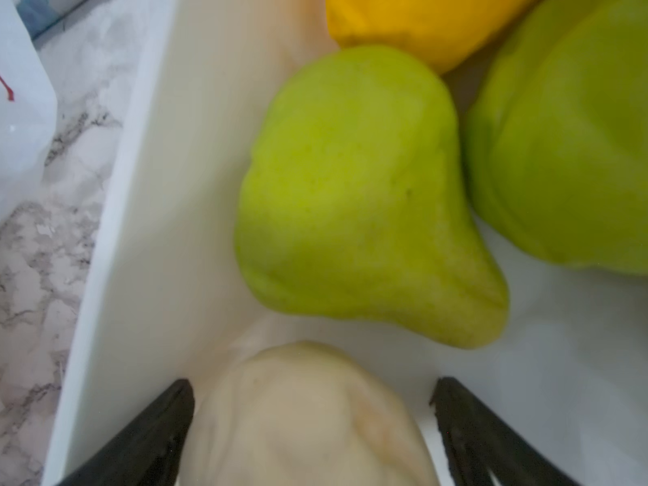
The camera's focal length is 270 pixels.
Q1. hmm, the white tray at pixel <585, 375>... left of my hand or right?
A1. Right

